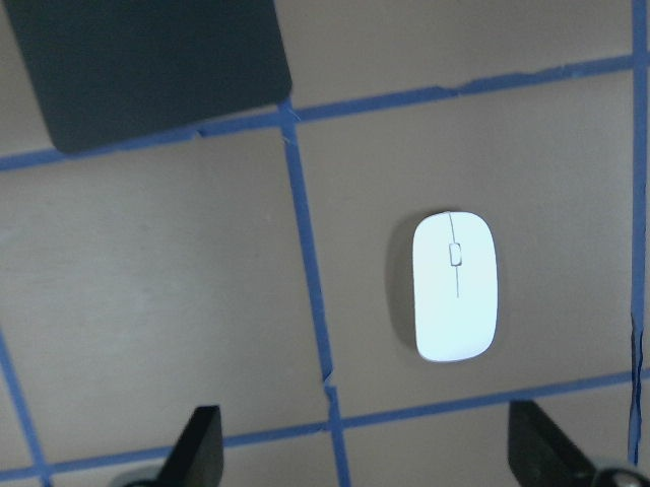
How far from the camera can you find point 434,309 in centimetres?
34.6

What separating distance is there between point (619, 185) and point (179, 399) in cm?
36.5

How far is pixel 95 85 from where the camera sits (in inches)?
12.05

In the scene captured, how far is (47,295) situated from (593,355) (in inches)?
16.51

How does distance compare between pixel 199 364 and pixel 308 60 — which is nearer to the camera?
pixel 308 60

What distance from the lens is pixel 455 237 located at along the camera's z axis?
0.335 m

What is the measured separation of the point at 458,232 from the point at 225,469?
26.7 centimetres

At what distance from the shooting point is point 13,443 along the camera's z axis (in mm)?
375

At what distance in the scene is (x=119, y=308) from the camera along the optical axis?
13.72 inches

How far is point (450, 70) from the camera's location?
31.3cm

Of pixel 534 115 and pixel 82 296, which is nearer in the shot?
pixel 534 115

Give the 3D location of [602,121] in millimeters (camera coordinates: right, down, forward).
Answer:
(190, -85, 325)

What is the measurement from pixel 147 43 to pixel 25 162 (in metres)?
0.117

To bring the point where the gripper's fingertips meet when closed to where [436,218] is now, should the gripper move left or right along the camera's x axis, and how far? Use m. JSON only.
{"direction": "right", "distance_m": 0.065}

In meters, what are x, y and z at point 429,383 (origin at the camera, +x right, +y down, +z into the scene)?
(0.081, 0.111, 0.374)

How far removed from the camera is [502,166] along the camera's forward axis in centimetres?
33.1

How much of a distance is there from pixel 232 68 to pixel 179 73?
34mm

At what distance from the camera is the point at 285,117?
31.7 centimetres

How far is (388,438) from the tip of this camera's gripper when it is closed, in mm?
251

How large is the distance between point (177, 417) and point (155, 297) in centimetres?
10.2

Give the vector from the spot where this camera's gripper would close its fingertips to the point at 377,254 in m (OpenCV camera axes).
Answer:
(0.025, -0.050, 0.185)

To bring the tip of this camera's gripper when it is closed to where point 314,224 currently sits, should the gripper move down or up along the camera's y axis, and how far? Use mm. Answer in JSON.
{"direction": "up", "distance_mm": 71}

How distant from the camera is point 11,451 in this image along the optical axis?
37.7 cm

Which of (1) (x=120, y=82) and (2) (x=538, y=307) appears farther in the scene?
(2) (x=538, y=307)

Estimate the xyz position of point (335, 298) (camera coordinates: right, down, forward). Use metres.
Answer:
(0.006, 0.041, 0.353)
